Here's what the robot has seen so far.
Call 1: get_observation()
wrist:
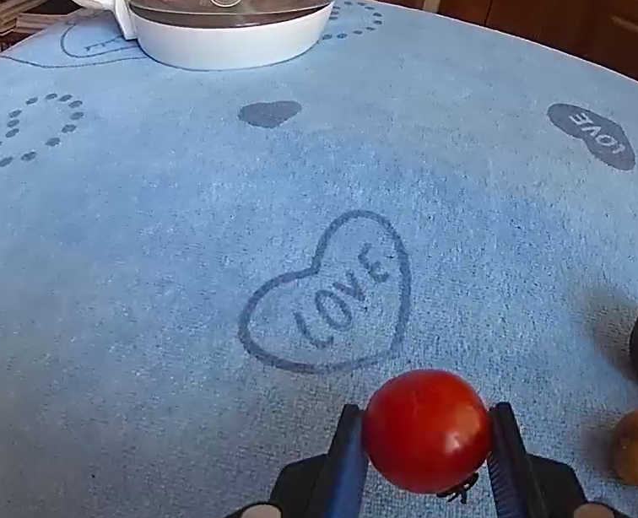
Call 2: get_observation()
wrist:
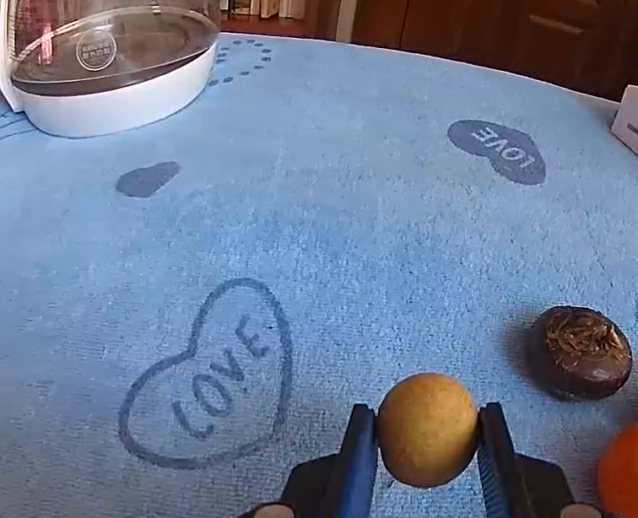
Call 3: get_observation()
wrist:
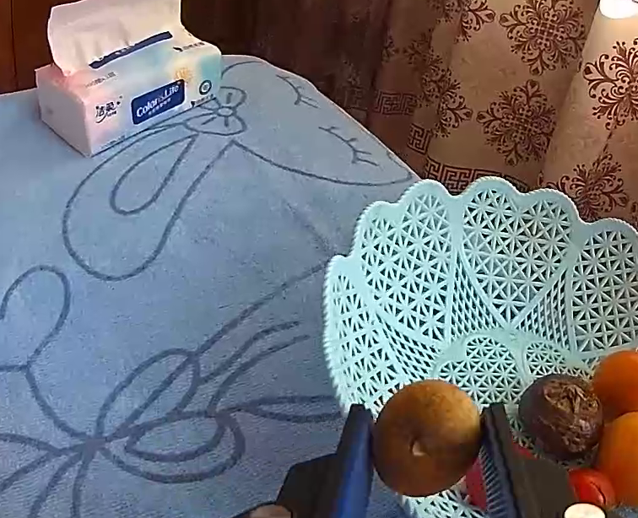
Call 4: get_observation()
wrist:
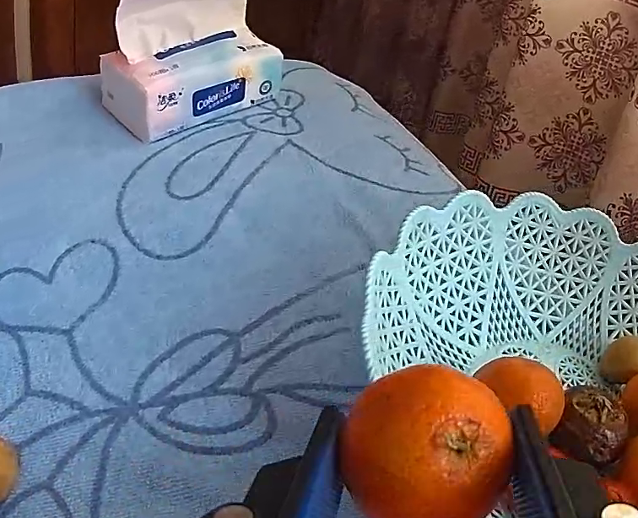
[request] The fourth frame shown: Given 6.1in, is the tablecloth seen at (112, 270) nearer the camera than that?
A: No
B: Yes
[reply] A: No
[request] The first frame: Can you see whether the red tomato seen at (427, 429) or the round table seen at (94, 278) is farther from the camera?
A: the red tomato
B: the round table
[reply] B: the round table
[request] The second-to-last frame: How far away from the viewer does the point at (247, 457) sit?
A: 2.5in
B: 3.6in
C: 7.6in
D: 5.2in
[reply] C: 7.6in
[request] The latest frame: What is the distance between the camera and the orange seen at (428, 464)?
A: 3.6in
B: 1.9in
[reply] A: 3.6in
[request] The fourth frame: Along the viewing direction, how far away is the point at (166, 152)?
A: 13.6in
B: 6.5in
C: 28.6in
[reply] A: 13.6in
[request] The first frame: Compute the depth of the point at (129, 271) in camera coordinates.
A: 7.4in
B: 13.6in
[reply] A: 7.4in
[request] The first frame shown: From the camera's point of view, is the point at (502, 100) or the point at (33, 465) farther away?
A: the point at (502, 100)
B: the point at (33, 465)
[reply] A: the point at (502, 100)
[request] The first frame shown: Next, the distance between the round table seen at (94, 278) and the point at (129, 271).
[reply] 0.6in.
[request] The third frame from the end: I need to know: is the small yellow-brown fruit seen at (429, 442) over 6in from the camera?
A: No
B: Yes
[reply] A: No
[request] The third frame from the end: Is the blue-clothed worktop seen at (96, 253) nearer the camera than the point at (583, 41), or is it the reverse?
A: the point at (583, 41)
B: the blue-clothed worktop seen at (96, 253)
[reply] B: the blue-clothed worktop seen at (96, 253)
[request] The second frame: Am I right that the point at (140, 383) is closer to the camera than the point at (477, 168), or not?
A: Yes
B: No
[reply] A: Yes
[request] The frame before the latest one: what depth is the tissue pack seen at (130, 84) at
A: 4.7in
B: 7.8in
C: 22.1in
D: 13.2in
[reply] D: 13.2in
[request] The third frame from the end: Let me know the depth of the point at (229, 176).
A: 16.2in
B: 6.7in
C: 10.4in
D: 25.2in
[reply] C: 10.4in
